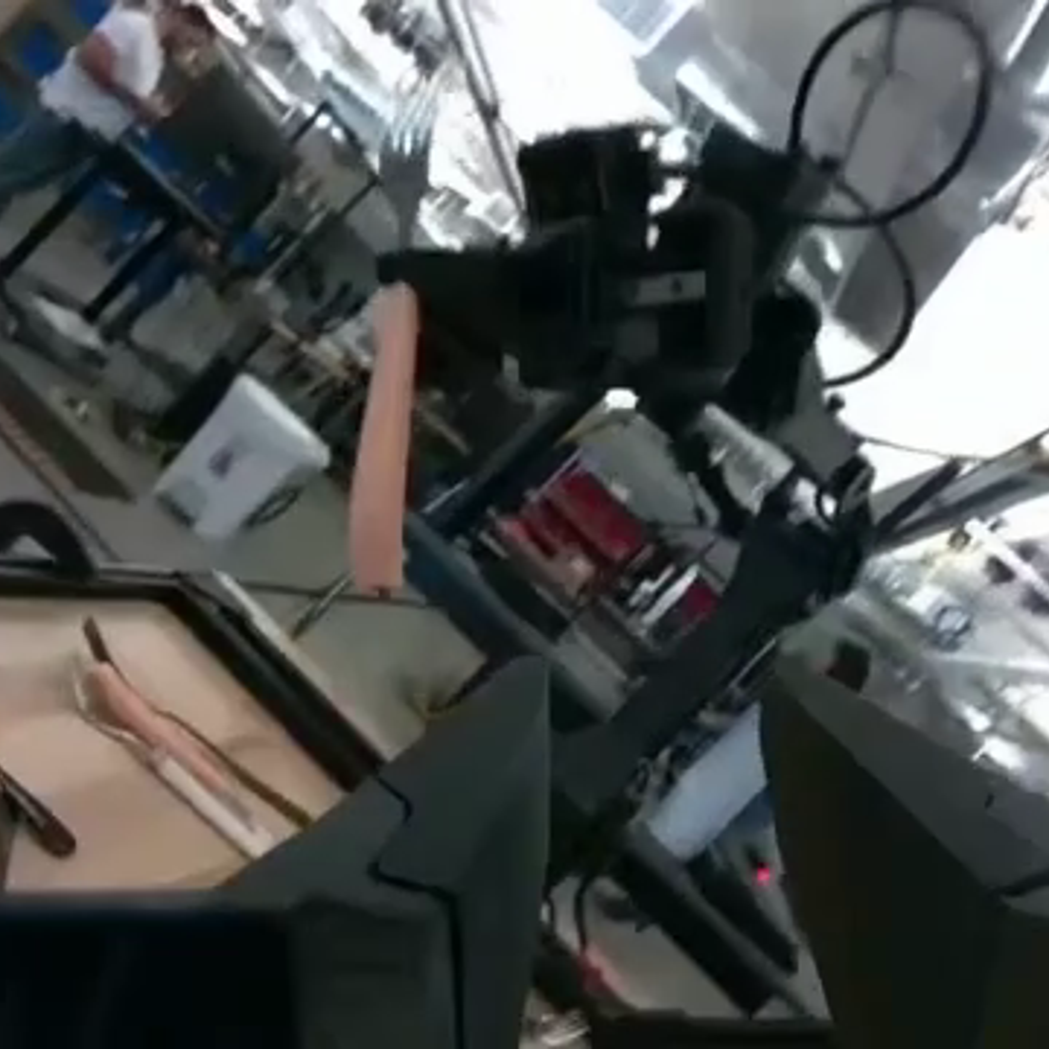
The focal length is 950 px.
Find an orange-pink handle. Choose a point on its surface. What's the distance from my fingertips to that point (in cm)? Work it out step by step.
Where the fingertips would meet: pixel (661, 699), depth ≈ 11.0 cm
Orange-pink handle: pixel (380, 476), depth ≈ 32.6 cm
Ahead = object depth - fingertip depth = 32.6 - 11.0 = 21.6 cm
Right of the fingertips ≈ -7.7 cm
Down from the fingertips ≈ -3.9 cm
Distance = √(ahead² + right² + down²) = √(21.6² + (-7.7)² + (-3.9)²) = 23.3 cm
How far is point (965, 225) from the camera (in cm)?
343.9
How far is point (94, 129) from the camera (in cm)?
412.9
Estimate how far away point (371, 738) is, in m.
0.848
